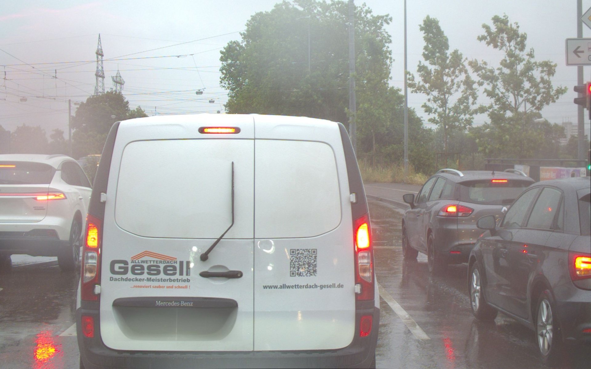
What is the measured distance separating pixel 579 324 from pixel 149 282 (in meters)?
3.18

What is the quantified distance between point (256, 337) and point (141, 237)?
0.83 m

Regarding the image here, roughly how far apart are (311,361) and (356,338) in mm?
283

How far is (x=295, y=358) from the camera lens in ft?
19.0

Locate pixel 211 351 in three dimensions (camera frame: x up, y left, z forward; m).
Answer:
(-0.92, 0.45, 5.73)

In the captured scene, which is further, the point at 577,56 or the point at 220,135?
the point at 577,56

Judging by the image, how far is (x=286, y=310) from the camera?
575 cm

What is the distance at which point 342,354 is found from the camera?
19.0 ft

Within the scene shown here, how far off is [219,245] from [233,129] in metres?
0.65

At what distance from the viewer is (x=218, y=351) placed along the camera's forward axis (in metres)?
5.73

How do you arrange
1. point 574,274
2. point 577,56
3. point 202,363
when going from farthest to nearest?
point 577,56 > point 574,274 > point 202,363

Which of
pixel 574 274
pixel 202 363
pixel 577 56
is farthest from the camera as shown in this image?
pixel 577 56

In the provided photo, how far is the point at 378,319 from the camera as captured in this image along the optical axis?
5826 millimetres

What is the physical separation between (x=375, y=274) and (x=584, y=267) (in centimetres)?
214

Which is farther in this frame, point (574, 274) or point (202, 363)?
point (574, 274)

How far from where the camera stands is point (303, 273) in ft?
19.0

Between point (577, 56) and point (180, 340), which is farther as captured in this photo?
point (577, 56)

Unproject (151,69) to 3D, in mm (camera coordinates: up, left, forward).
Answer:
(609, 781, 5794)

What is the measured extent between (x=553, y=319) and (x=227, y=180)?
123 inches

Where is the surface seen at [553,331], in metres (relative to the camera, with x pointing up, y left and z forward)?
(-1.08, -1.88, 7.62)

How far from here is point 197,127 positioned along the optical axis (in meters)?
5.87

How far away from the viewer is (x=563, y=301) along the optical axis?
24.4ft

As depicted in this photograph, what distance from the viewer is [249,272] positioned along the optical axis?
5.77 m
